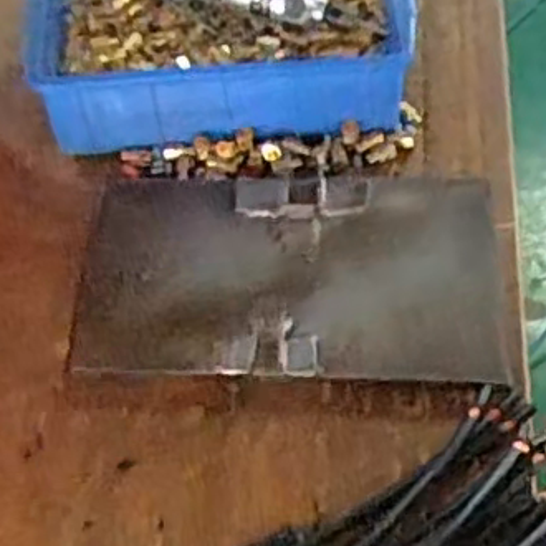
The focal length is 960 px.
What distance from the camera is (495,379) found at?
64.2cm

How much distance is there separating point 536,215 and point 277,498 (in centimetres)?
120.2

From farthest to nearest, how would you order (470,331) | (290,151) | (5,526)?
(290,151) → (470,331) → (5,526)

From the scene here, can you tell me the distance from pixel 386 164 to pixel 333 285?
0.421ft

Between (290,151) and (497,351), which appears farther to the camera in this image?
(290,151)

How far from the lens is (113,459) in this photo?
0.63m

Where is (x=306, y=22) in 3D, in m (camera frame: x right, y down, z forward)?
(0.027, -0.195, 0.777)

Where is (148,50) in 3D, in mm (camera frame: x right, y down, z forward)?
(-101, -179, 808)

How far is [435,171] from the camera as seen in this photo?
2.467 ft

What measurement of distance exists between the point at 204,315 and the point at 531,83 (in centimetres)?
136.4

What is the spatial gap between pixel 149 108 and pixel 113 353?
20.0 centimetres

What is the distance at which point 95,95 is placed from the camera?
736 mm

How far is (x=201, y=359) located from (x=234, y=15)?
0.30 meters

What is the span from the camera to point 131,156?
781mm

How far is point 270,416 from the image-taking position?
0.64 m

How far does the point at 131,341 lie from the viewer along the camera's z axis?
66.3 centimetres

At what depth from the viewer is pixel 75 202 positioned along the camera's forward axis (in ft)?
2.52

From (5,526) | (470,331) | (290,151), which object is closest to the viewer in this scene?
(5,526)

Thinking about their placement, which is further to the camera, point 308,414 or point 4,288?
point 4,288

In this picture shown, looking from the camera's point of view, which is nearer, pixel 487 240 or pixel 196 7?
pixel 487 240

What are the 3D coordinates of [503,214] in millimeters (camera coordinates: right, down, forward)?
(177, -44, 739)

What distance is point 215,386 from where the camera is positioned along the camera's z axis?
2.135ft

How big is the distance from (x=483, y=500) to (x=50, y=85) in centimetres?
42.9
